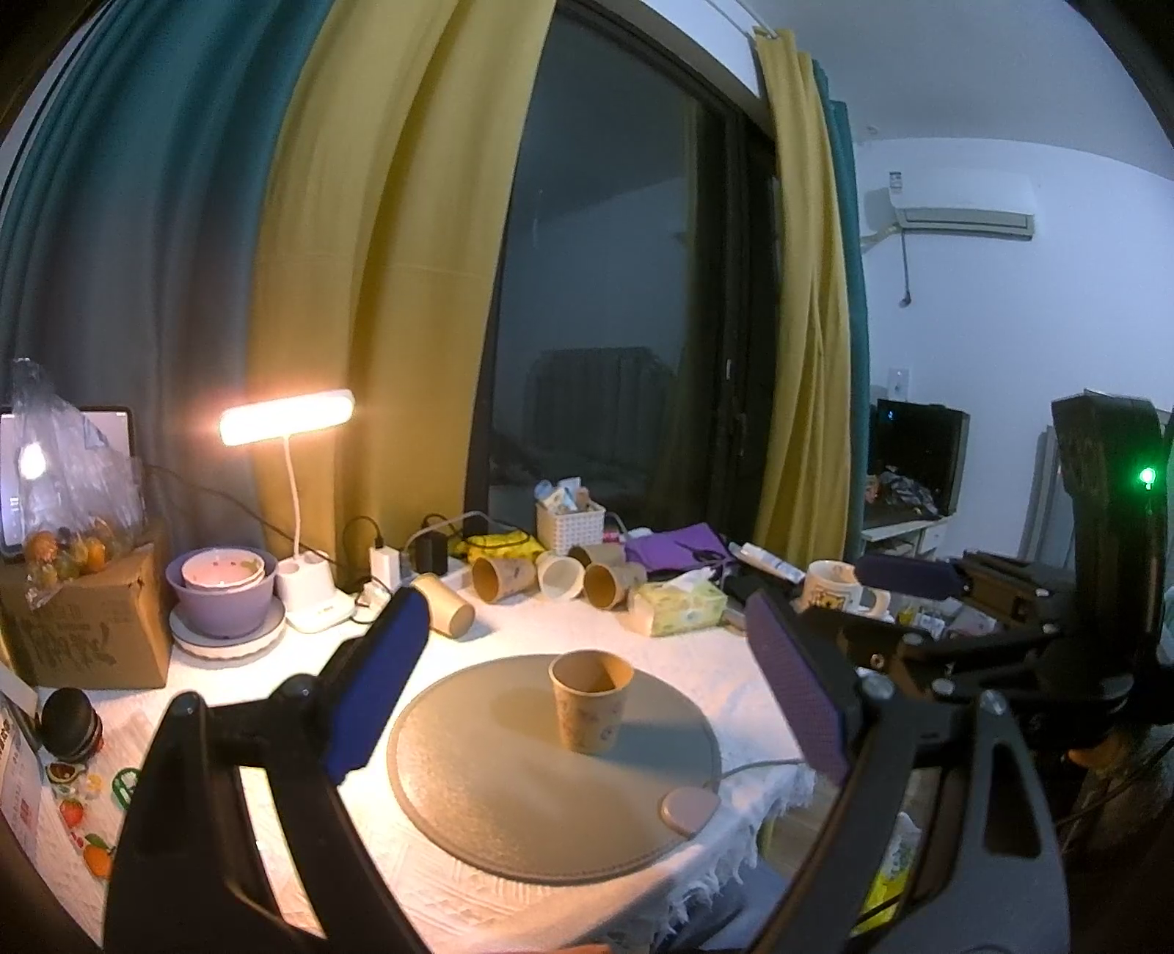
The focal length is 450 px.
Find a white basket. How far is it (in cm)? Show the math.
Pixel: (564, 531)
Edges: (537, 529), (603, 528)
Span in pixels = sqrt((603 - 537)^2 + (529 - 528)^2) = 66 px
True span ≈ 11.8 cm
Distance = focal length * true span / span in pixels = 450 * 11.8 / 66 = 80.5 cm
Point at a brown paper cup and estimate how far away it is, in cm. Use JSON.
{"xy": [588, 680], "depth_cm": 40.0}
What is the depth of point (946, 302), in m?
1.578
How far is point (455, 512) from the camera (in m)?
0.732
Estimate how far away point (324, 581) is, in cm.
55.7
